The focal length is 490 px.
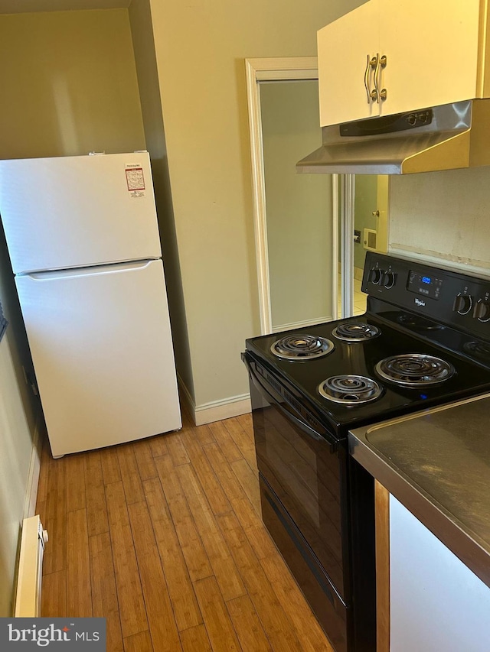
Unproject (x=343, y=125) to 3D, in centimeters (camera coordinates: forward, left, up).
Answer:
(161, -32, 65)

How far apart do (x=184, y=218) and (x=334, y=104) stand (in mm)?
1258

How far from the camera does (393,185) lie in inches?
72.5

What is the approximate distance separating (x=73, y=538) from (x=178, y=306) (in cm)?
142

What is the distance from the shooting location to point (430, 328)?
5.38 feet

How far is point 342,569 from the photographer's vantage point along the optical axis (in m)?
1.36

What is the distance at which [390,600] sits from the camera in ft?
4.02

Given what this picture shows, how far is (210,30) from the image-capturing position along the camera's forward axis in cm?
250

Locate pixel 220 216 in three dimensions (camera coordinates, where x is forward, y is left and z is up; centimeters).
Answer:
(276, 14, 61)

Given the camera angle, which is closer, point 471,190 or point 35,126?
point 471,190

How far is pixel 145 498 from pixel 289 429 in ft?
3.87

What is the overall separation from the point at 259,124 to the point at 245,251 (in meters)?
0.70

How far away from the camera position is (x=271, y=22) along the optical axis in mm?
2582

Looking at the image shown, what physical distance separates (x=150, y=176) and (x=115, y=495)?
164cm

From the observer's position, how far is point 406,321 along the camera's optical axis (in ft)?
5.78

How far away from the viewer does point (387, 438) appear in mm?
1157

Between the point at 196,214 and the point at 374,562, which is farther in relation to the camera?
the point at 196,214

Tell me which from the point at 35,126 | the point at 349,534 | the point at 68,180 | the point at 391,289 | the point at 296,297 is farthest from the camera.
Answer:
the point at 296,297

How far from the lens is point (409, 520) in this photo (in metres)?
1.05

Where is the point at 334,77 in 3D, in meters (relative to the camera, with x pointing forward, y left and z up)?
(1.57, -0.29, 0.79)

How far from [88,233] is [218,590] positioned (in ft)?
5.81

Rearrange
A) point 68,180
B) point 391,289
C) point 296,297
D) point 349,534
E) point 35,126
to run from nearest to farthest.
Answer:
point 349,534 → point 391,289 → point 68,180 → point 35,126 → point 296,297

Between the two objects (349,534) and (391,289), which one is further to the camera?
(391,289)
